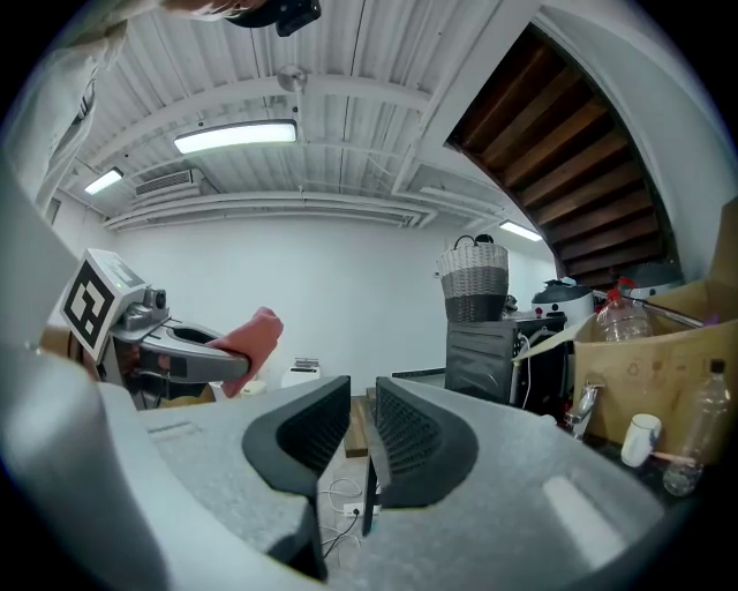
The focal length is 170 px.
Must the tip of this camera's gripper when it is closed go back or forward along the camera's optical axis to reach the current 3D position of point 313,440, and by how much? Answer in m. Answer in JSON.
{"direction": "back", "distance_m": 0.046}

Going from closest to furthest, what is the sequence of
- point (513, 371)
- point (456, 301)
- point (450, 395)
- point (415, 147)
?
point (450, 395) → point (513, 371) → point (456, 301) → point (415, 147)

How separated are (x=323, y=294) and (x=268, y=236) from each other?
1.134m

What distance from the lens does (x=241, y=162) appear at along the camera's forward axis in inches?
60.52

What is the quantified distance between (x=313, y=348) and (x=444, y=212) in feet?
9.338

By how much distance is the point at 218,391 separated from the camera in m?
1.293

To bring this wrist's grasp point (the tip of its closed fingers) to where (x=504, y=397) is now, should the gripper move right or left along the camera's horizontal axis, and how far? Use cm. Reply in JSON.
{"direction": "right", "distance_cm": 64.1}

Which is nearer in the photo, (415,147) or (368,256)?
(415,147)

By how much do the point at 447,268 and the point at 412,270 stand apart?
5.080 ft

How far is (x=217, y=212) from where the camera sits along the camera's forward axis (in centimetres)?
197.8

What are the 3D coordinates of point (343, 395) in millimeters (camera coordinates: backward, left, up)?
(-91, 13, -58)

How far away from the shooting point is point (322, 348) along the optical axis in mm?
2129

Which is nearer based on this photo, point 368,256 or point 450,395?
point 450,395

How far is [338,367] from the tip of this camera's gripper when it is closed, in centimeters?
225.0

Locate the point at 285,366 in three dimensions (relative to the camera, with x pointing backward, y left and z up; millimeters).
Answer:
(-2013, 1025, -930)

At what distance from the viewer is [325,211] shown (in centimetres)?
218.3

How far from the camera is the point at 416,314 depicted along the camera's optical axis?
7.958 feet

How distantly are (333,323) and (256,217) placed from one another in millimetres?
1870

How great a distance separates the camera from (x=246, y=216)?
81.86 inches

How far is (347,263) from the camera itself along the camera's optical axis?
232.5 cm

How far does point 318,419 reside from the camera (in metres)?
0.066

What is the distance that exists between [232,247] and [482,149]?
3169 mm

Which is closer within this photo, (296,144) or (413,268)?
(296,144)

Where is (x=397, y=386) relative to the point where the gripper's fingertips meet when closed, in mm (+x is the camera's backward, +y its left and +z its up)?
(15, -25, 0)

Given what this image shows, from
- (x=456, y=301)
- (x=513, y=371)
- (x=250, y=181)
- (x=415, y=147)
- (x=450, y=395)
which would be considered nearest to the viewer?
(x=450, y=395)

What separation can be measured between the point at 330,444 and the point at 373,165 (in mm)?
2364

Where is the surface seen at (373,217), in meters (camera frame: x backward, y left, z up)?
(-2.333, -0.094, 1.058)
